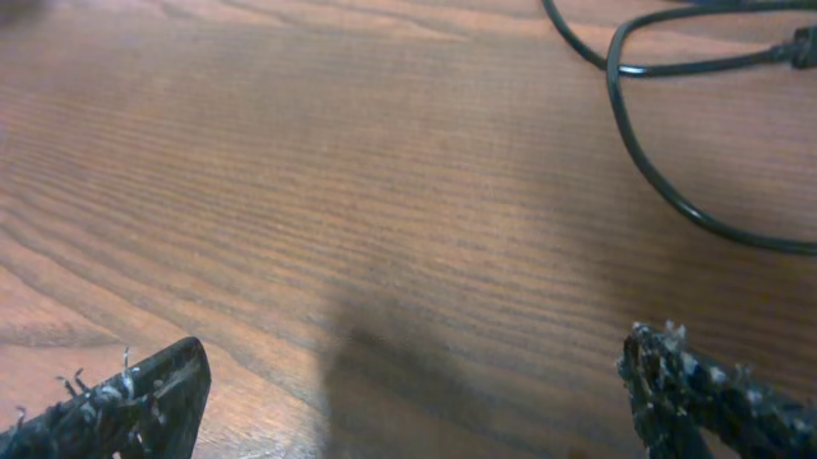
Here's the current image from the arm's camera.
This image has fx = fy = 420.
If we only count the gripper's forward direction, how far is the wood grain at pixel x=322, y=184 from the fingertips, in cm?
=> About 9.2cm
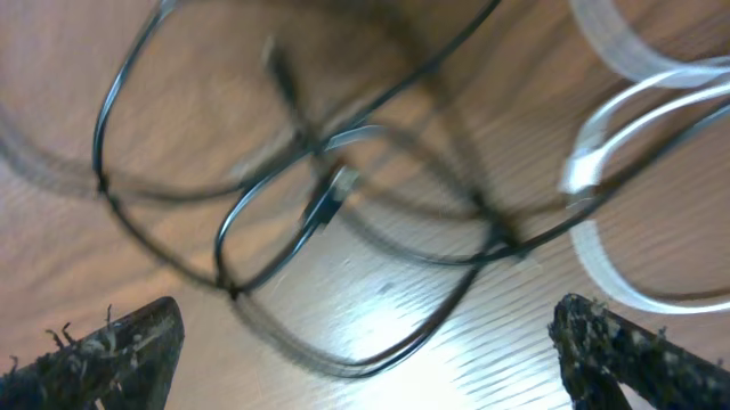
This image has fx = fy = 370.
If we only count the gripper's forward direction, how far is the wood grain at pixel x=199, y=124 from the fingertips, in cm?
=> About 13.6cm
